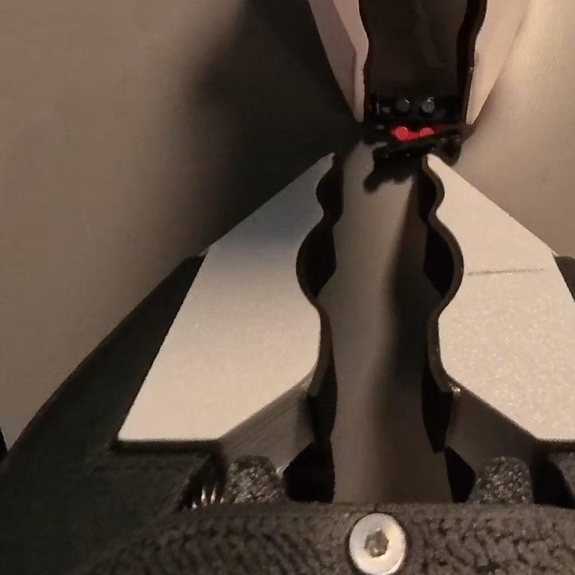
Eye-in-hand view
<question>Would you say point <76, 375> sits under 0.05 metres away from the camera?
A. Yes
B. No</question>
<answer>B</answer>
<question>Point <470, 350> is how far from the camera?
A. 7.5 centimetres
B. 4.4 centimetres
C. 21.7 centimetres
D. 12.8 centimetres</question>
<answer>A</answer>
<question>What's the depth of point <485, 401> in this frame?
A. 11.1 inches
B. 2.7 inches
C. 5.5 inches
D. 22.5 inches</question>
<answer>B</answer>
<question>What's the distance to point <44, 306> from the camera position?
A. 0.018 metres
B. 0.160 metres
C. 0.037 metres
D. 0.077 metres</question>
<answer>B</answer>
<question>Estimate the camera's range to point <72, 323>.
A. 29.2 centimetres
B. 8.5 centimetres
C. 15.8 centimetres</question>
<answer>C</answer>
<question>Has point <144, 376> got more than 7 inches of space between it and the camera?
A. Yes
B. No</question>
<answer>B</answer>
